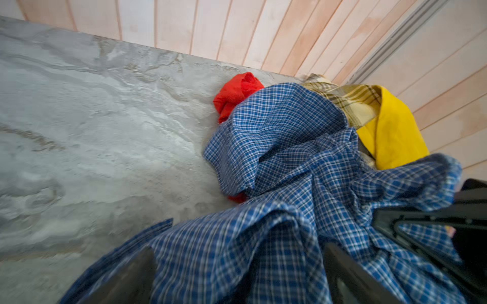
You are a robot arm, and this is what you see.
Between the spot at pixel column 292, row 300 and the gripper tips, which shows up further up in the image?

In the image, the gripper tips appear further up.

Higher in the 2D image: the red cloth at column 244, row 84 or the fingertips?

In the 2D image, the red cloth at column 244, row 84 appears higher than the fingertips.

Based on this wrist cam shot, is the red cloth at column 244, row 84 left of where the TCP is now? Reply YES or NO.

NO

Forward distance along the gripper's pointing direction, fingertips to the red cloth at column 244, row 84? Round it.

About 29cm along the axis.

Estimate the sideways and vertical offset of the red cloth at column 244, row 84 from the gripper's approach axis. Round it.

Go 1cm right and 6cm up.

